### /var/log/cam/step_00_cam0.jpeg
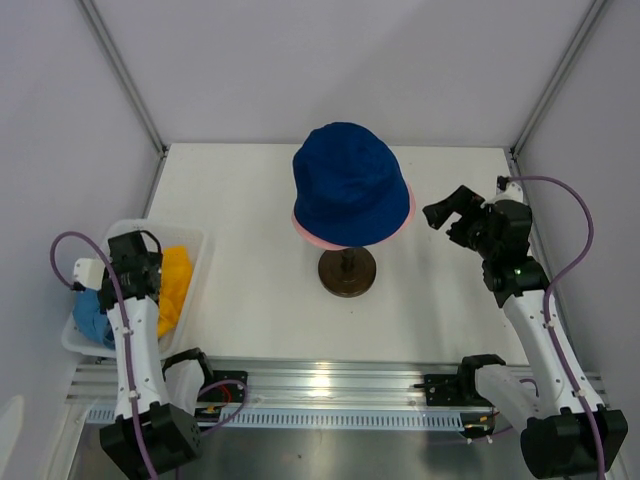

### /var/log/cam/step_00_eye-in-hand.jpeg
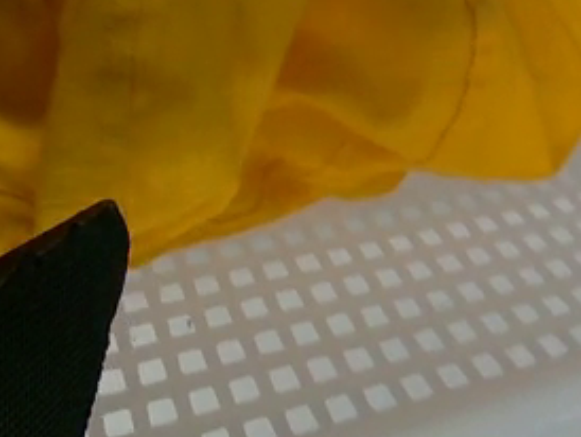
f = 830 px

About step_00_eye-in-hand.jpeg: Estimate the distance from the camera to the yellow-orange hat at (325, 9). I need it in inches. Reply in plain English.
Somewhere near 8 inches.

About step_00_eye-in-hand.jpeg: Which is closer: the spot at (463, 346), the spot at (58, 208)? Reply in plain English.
Looks like the spot at (58, 208).

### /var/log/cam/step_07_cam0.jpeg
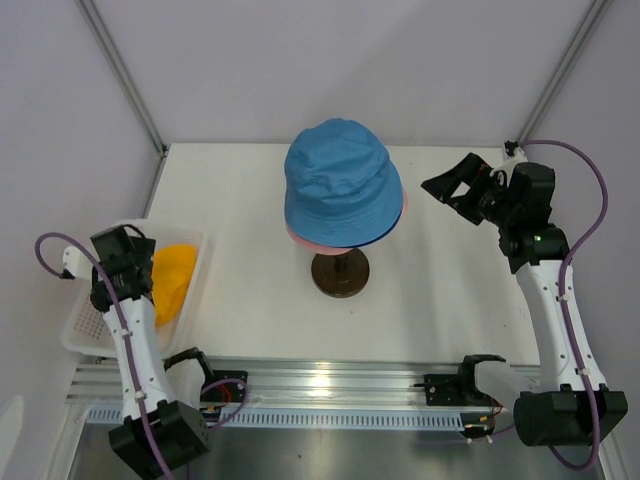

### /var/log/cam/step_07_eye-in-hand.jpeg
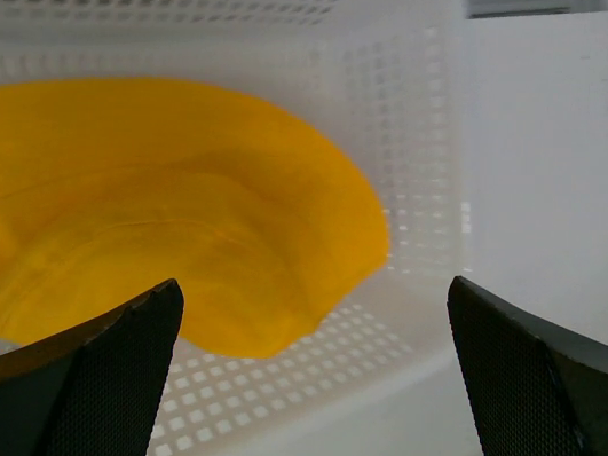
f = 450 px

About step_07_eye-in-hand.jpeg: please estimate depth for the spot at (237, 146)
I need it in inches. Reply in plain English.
Its depth is about 11 inches.

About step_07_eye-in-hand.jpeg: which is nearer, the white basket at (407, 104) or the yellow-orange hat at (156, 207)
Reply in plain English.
I'd say the yellow-orange hat.

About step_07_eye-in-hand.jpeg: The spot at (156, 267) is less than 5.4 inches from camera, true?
Nope

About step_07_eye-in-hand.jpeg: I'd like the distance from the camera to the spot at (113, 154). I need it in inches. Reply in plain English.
I'd estimate 10 inches.

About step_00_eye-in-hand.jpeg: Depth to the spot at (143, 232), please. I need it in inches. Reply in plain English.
8 inches from the camera.

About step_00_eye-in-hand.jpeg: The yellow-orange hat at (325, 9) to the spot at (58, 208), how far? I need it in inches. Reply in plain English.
Approximately 3 inches.

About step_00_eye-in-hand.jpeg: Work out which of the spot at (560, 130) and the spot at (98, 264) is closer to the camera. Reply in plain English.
It looks like the spot at (98, 264) is nearer.

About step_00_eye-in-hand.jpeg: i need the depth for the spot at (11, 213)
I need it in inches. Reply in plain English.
It's roughly 8 inches from the lens.

